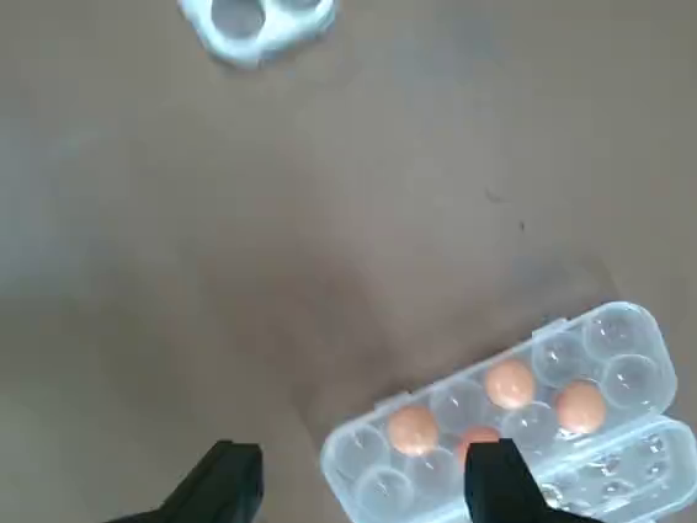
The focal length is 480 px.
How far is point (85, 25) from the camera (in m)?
0.361
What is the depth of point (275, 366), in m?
0.423
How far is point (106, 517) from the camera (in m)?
0.447
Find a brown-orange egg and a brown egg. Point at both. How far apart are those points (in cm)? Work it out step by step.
Brown-orange egg: pixel (510, 384), depth: about 38.2 cm
Brown egg: pixel (411, 425), depth: about 39.2 cm
Gap across the image: about 8.6 cm
Depth gap = 39.2 - 38.2 = 1.0 cm
Distance = sqrt(gap across the image^2 + depth gap^2) = sqrt(8.6^2 + 1.0^2) = 8.7 cm
